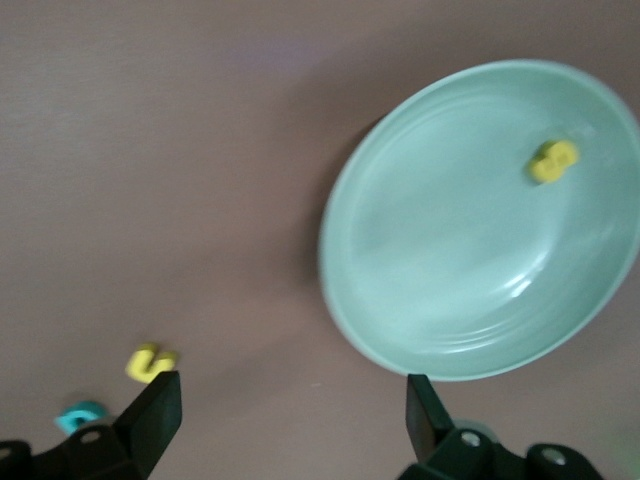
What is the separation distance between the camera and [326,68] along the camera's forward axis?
202 millimetres

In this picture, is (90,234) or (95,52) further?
(90,234)

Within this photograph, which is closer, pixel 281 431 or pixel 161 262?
pixel 161 262

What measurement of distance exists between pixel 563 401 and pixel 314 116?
30.5 centimetres

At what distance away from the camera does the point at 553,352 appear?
0.968 feet

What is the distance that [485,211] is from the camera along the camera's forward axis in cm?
24.0

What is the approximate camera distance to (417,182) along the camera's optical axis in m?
0.228

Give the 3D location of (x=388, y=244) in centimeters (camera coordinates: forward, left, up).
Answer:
(24.0, -4.1, -0.2)

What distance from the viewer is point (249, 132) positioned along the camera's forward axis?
210 millimetres

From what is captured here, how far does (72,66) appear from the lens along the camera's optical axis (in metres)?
0.189

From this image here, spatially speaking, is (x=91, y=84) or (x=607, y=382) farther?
(x=607, y=382)

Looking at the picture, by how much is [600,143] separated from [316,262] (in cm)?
17.9

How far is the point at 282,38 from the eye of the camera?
0.640 feet

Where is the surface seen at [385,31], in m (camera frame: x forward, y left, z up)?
(0.199, -0.033, 0.109)

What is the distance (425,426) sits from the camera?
0.393 ft

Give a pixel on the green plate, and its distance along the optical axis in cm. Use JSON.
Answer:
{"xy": [420, 251], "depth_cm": 24.5}

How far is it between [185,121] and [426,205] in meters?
0.145

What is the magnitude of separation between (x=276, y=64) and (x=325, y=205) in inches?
3.19
